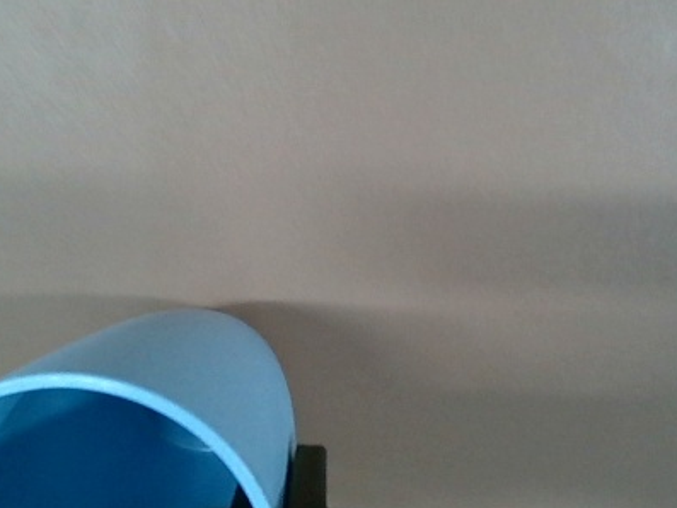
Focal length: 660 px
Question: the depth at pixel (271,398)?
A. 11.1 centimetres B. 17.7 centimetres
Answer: B

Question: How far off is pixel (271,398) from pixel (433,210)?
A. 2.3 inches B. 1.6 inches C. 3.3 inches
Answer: C

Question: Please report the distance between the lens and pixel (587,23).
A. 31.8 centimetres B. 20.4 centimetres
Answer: B

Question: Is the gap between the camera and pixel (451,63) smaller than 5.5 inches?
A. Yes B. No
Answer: B

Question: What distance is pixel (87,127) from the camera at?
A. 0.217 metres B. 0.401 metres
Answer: A

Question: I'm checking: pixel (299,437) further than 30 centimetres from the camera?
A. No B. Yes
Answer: A

